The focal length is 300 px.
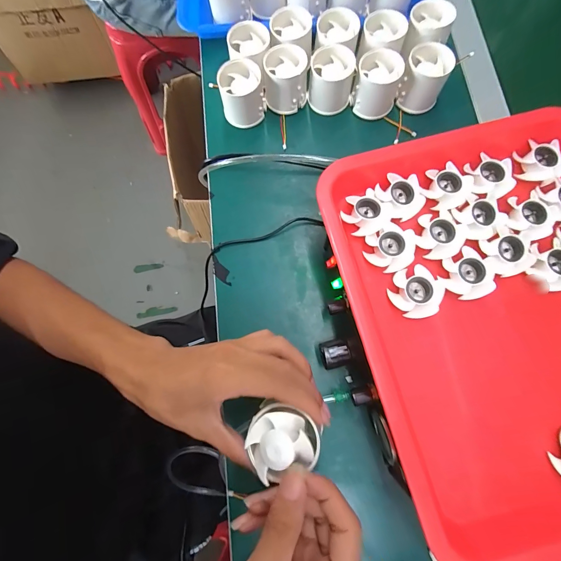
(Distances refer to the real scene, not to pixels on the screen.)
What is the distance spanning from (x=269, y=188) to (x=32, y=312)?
27.8 centimetres

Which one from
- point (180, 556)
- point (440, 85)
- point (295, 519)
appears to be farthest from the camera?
point (180, 556)

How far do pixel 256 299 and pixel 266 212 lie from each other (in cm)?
10.8

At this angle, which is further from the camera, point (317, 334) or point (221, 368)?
point (317, 334)

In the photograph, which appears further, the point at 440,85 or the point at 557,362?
the point at 440,85

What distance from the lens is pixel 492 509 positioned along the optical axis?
226mm

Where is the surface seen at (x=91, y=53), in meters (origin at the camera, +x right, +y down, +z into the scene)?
(-0.732, -0.876, 1.178)

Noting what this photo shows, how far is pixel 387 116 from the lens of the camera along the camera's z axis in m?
0.395

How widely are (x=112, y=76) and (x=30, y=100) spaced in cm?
47.0

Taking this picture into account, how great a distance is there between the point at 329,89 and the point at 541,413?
1.282ft

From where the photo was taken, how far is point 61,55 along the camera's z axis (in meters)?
1.173

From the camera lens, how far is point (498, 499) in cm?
22.8

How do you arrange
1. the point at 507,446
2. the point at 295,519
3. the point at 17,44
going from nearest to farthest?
the point at 295,519 < the point at 507,446 < the point at 17,44

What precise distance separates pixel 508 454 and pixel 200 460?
352 millimetres

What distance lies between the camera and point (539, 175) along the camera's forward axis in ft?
0.945

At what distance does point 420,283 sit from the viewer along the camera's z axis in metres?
0.264

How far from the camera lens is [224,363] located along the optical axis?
0.718 ft

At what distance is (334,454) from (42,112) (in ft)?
6.341

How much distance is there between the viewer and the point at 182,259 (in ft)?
3.710

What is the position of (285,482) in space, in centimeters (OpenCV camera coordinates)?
(0.3, 12.6, 19.0)

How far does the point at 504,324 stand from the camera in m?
0.273

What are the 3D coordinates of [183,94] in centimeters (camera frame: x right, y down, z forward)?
(-26.5, -50.6, 83.0)

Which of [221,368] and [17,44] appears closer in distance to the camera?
[221,368]
